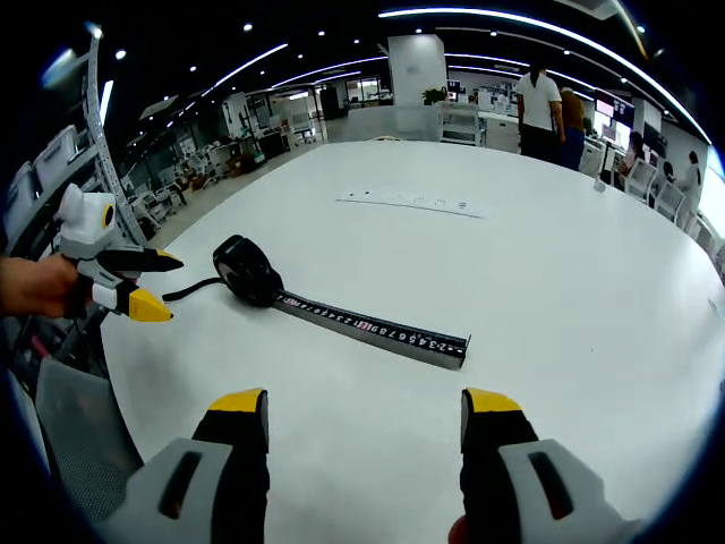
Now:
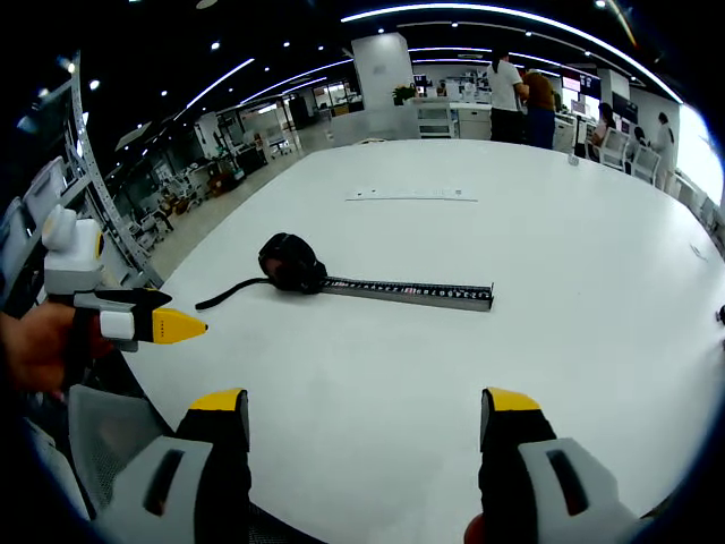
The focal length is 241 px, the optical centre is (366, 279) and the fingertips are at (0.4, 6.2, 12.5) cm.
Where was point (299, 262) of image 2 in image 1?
[247, 271]
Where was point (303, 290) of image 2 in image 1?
[251, 301]
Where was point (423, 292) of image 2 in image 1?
[379, 331]
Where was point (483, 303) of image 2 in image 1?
[453, 359]
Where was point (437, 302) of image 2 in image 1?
[396, 346]
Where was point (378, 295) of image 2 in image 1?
[330, 324]
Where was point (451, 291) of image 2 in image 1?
[414, 336]
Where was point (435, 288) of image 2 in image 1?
[395, 328]
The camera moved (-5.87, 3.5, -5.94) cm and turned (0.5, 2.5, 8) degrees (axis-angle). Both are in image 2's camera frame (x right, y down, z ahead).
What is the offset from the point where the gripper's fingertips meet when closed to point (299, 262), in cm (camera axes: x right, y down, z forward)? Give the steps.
Same point in image 1: (247, 271)
Lens distortion: too large to triangulate
Estimated depth ≈ 30.8 cm
Right of the camera ≈ -8.8 cm
Down from the camera ≈ -2.3 cm
Offset = (right, down, depth) - fingertips = (-8.8, -2.3, 30.8) - (0.4, 6.2, 12.5) = (-9.2, -8.5, 18.3) cm
Between the fingers? no
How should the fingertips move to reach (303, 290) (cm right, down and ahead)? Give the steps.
Same point in image 1: (251, 301)
Lens distortion: too large to triangulate
Estimated depth ≈ 33.7 cm
Right of the camera ≈ -9.1 cm
Down from the camera ≈ 1.6 cm
Offset = (right, down, depth) - fingertips = (-9.1, 1.6, 33.7) - (0.4, 6.2, 12.5) = (-9.5, -4.6, 21.2) cm
Between the fingers? no
